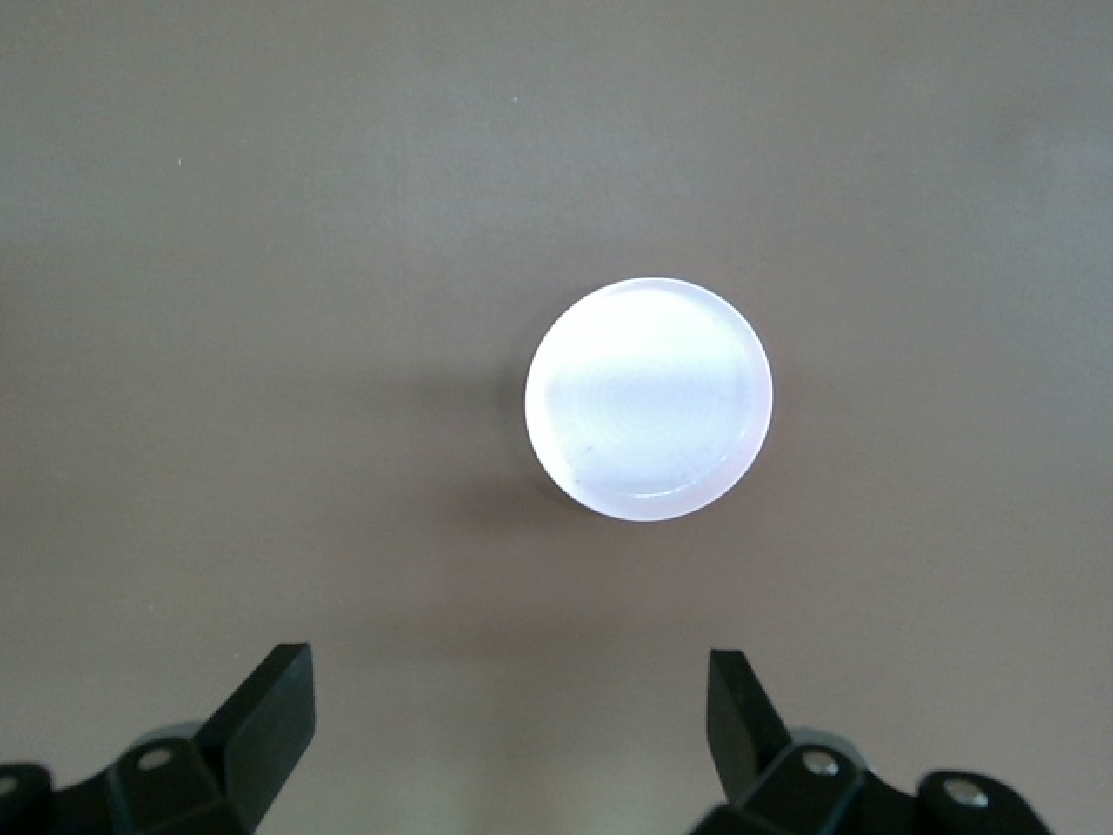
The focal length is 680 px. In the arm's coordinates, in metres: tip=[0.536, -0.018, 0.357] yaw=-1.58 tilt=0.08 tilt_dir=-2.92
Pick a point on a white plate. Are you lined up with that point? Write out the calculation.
White plate: pixel (651, 381)
Going straight down, the gripper lands at: (532, 410)
Gap right in the image ≈ 0.091 m
Gap up in the image ≈ 0.018 m
Image right, in the arm's axes = (cos(yaw), sin(yaw)) = (cos(-1.58), sin(-1.58)) = (-0.009, -1.000)
Image up, in the arm's axes = (-sin(yaw), cos(yaw)) = (1.000, -0.009)
Move = gap right × image right + gap up × image up = 0.091 × (-0.009, -1.000) + 0.018 × (1.000, -0.009) = (0.017, -0.091) m
Goal = tip + move = (0.536, -0.018) + (0.017, -0.091) = (0.553, -0.109) m
Distance to move = √(0.017² + (-0.091)²) = 0.093 m
Lined up (within 0.02 m)? 0.093 ≥ 0.02, so no
